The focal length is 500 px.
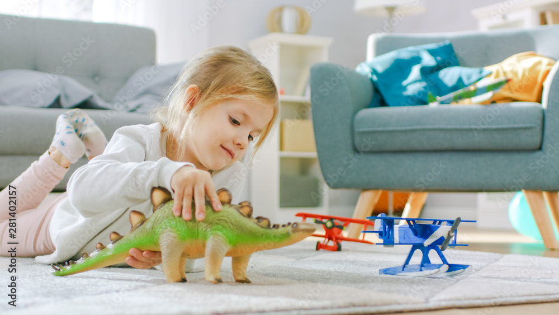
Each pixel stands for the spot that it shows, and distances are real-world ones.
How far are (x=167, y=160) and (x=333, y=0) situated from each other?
3.13m

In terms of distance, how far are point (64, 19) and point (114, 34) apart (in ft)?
0.76

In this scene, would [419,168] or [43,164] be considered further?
[419,168]

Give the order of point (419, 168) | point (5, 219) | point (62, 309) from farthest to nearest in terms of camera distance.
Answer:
point (419, 168), point (5, 219), point (62, 309)

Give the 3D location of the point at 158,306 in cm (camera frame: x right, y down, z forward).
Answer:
(-13, 17, 56)

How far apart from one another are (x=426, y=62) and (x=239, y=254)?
1478mm

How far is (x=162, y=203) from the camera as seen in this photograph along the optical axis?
0.71 m

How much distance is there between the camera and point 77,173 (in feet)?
2.61

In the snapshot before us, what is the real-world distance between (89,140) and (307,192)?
5.89ft

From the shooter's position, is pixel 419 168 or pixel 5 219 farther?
pixel 419 168

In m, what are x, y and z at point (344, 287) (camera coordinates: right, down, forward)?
(0.09, 0.18, 0.72)

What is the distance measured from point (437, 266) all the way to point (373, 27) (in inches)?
121

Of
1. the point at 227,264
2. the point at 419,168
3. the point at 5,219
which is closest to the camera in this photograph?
the point at 227,264

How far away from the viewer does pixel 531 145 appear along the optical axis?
1.55 m

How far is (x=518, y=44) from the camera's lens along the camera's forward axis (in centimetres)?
207

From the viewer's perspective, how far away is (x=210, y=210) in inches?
27.3

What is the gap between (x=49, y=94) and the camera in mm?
1881

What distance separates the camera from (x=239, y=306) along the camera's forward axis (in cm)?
57

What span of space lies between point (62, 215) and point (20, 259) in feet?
0.58

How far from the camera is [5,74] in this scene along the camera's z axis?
201 cm

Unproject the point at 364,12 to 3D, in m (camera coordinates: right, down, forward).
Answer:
(0.55, -0.94, 3.26)

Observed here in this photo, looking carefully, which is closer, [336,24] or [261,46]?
[261,46]

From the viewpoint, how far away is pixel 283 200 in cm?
287
